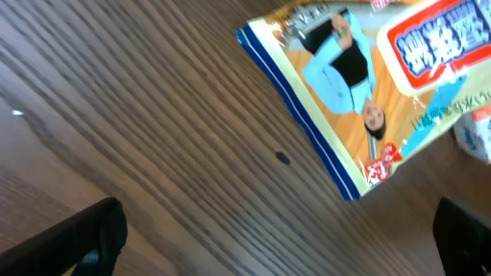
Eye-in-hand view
Query: the 3d offset from hand to the snack bag at (x=447, y=21) in hand frame
In inches, please. Tell me briefly.
Result: You'd move 3.8 inches right, 1.4 inches up and 4.3 inches forward.
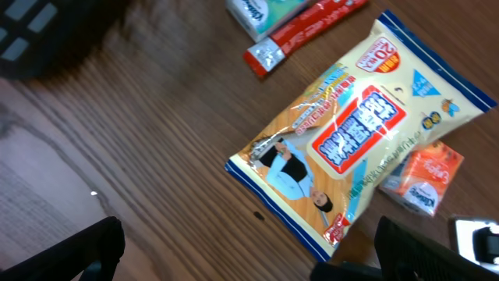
Query: the 3d offset from hand to the snack bag at (x=391, y=98) in hand frame
In inches, please. Tell me briefly.
Result: You'd move 5.1 inches right, 0.2 inches up and 6.0 inches forward.
